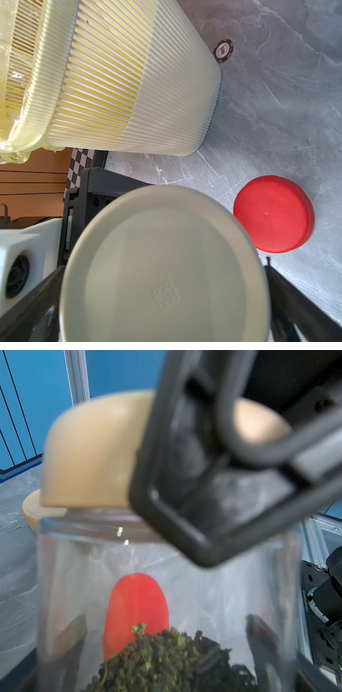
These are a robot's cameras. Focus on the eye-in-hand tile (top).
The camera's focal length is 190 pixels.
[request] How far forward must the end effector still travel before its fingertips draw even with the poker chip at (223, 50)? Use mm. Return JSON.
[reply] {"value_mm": 366}
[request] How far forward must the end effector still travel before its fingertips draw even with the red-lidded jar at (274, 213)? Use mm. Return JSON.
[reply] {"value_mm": 81}
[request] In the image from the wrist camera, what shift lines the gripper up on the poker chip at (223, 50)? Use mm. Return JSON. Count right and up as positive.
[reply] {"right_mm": 111, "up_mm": 111}
